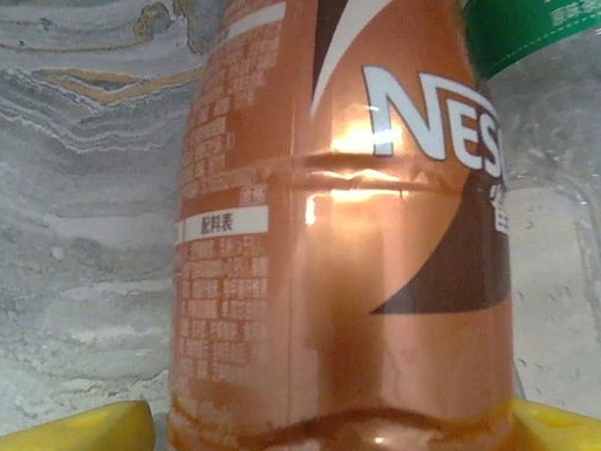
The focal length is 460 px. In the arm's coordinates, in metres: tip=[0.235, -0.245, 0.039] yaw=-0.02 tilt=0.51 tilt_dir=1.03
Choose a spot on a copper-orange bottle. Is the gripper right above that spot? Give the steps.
Copper-orange bottle: at (342, 356)
Going straight down, the gripper lands at: (316, 425)
Gap right in the picture: about -0.006 m, after correcting for the viewing angle (in raw pixels, the point is right of the landing spot)
Gap up in the picture: about 0.023 m
Picture right, in the arm's axes = (cos(yaw), sin(yaw)) = (cos(-0.02), sin(-0.02)) = (1.000, -0.020)
Picture up, in the arm's axes = (-sin(yaw), cos(yaw)) = (0.020, 1.000)
Move = gap right * picture right + gap up * picture up = -0.006 * (1.000, -0.020) + 0.023 * (0.020, 1.000) = (-0.006, 0.023) m
New position = tip + move = (0.235, -0.245) + (-0.006, 0.023) = (0.229, -0.222) m
Length of the move = sqrt((-0.006)^2 + 0.023^2) = 0.024 m
Lined up (within 0.02 m)? 0.024 >= 0.02, so no
